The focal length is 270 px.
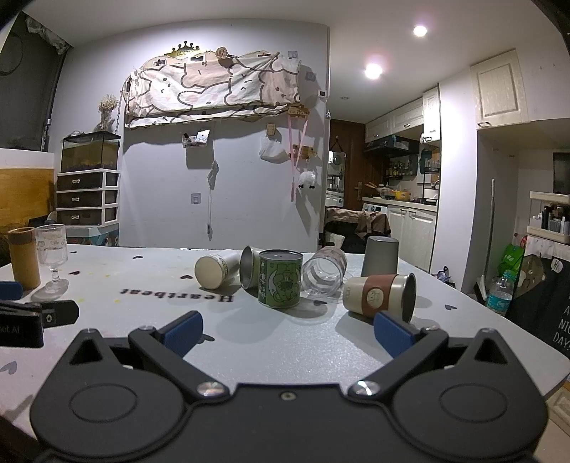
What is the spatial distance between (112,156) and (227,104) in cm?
67.7

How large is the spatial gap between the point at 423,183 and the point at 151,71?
9.305 ft

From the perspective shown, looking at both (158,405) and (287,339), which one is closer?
(158,405)

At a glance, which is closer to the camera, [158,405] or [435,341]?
[158,405]

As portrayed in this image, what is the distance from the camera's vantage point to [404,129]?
2.39 metres

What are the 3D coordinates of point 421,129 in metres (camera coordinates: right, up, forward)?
(1.324, 1.196, 2.256)

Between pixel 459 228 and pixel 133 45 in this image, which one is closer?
pixel 133 45

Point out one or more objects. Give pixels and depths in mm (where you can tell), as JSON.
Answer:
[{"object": "standing green tin", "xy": [280, 283], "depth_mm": 414}, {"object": "metal cup", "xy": [249, 271], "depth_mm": 508}, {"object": "grey cup", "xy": [381, 255], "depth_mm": 452}, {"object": "clear glass cup", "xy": [324, 272]}, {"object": "pale paper cup", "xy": [216, 271], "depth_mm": 465}, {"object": "brown sleeve", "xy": [379, 294], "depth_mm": 359}]

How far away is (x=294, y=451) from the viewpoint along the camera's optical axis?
3.9 cm

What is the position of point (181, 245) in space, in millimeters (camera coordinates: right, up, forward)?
(-590, 10, 1346)

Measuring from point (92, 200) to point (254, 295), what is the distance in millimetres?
1112

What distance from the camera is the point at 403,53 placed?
135.0 cm

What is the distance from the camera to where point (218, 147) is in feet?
4.15

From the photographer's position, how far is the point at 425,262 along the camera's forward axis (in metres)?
2.03

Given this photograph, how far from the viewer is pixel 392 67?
5.230 ft

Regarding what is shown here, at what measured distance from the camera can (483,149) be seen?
4.445ft

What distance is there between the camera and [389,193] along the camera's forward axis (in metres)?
2.94

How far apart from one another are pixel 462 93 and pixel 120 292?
2185 mm
